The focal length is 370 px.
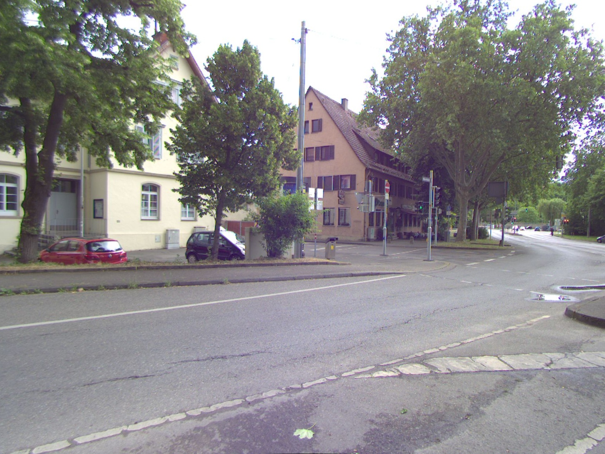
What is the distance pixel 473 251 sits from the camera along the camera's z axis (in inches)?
908

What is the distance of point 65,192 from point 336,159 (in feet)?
70.9

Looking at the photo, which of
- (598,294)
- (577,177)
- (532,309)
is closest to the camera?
(532,309)

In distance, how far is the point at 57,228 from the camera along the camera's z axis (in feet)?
71.2

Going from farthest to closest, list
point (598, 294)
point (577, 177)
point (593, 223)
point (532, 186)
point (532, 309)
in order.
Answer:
point (593, 223) → point (577, 177) → point (532, 186) → point (598, 294) → point (532, 309)

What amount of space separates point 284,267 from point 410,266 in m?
5.01

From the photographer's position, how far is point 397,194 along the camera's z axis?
41.4m

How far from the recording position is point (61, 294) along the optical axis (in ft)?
23.9

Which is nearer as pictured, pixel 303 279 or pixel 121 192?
pixel 303 279

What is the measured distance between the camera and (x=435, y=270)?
12.8 metres

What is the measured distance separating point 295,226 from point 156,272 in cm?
503

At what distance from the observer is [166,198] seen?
2423cm

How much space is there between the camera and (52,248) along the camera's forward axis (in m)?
14.0

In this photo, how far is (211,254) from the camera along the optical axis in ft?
41.8

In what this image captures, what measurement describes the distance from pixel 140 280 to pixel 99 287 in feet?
2.68

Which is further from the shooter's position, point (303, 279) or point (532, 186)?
point (532, 186)

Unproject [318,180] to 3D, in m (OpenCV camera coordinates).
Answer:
(1.61, -4.33, 35.93)

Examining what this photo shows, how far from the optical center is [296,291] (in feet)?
27.1

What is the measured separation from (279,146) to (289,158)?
0.50 meters

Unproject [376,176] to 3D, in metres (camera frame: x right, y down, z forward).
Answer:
(7.28, -4.70, 36.28)

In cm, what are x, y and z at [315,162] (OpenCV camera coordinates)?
(125, -603, 3619)

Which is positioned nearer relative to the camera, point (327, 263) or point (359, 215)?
point (327, 263)

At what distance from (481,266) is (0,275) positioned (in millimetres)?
14675
